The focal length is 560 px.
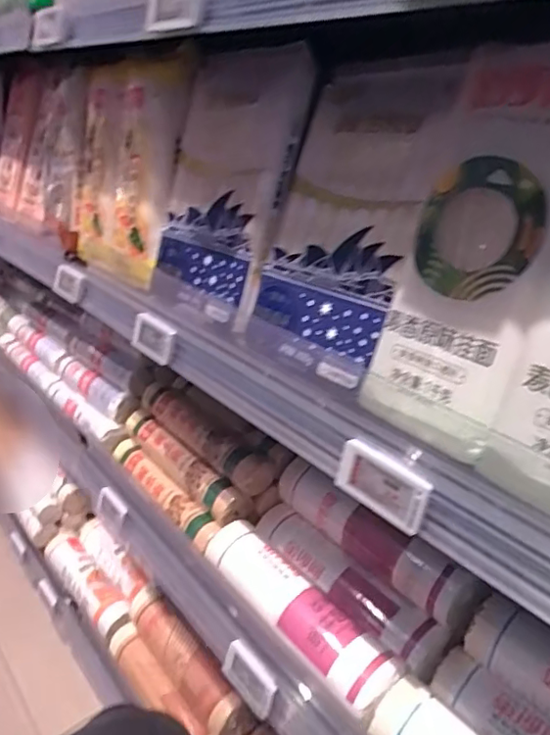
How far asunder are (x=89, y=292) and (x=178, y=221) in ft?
0.580

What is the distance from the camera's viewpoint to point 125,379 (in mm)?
854

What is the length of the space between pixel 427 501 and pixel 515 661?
0.236 meters

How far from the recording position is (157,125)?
61.2 centimetres

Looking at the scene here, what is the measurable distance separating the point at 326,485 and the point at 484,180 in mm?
404

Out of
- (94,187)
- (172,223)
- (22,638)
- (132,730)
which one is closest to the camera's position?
(132,730)

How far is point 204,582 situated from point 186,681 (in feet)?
0.592

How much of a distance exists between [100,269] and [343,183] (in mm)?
402

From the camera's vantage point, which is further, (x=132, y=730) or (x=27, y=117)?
(x=27, y=117)

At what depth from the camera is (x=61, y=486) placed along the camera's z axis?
1.059 meters

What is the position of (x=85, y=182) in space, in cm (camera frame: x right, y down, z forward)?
(-24.7, -24.1, 72.6)

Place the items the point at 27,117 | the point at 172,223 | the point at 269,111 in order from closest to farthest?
1. the point at 269,111
2. the point at 172,223
3. the point at 27,117

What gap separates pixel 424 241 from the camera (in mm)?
383

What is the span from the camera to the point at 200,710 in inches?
27.81

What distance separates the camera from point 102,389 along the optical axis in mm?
916

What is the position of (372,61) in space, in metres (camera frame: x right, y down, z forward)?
(0.079, -0.250, 0.455)

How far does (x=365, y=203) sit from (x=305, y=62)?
165 millimetres

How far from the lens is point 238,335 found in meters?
0.525

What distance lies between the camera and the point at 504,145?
346 millimetres

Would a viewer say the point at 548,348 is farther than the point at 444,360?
No

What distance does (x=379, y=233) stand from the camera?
17.08 inches

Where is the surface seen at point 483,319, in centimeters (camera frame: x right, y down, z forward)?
(13.1, -3.0, 34.9)

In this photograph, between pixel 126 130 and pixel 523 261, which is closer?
pixel 523 261
